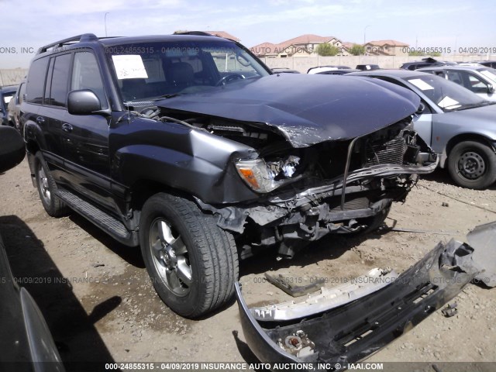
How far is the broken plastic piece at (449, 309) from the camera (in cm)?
306.8
